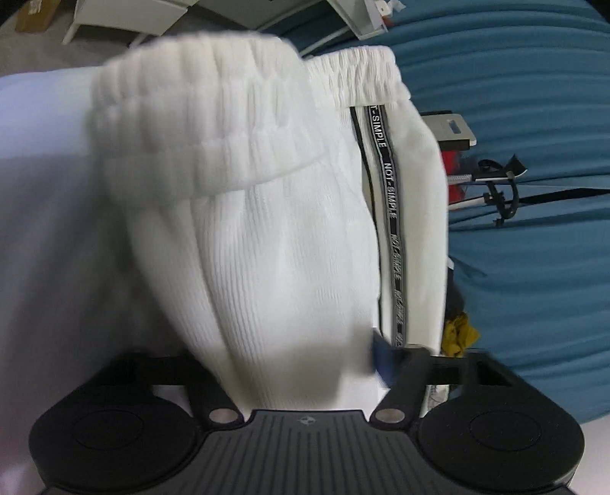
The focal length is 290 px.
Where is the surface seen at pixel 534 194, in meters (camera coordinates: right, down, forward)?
(1.234, -0.393, 1.151)

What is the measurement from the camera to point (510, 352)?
141.4cm

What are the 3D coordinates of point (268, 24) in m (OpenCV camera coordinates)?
(-0.239, -1.533, 1.319)

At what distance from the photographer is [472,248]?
4.565 feet

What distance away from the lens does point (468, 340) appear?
1.261 m

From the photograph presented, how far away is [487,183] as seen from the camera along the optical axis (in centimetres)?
109.2

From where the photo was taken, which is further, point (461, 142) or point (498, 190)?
point (498, 190)

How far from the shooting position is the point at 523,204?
3.929ft

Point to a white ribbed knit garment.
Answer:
(266, 248)

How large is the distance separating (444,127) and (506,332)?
4.060 feet

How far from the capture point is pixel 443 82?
3.901ft

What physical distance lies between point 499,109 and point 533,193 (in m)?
0.490

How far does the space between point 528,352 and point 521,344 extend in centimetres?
9.3

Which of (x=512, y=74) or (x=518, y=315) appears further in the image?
(x=518, y=315)

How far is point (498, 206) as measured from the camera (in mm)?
1022

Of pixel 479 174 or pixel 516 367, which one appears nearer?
pixel 479 174

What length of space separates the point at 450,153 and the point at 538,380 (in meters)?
1.590

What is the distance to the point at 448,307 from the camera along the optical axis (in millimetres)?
1269

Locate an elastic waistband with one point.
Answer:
(198,126)
